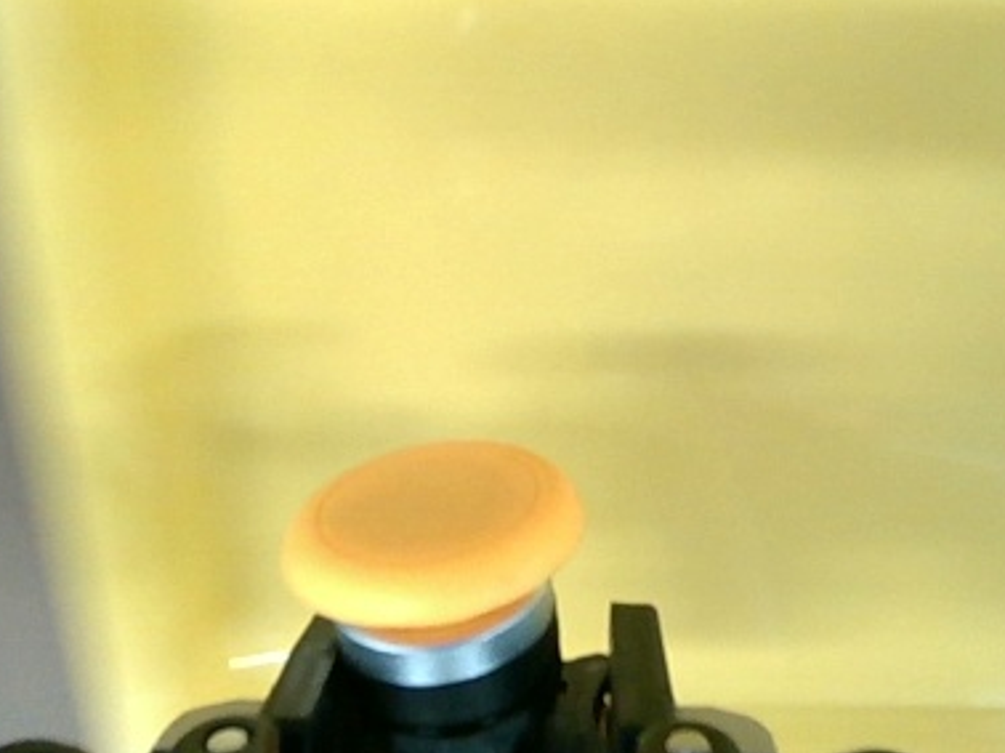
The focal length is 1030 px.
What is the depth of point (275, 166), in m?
0.209
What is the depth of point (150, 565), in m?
0.221
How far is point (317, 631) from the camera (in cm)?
14.5
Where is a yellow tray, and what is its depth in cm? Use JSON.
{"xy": [865, 150], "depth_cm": 20.8}
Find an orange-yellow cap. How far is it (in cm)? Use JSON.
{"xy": [429, 538], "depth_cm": 14.3}
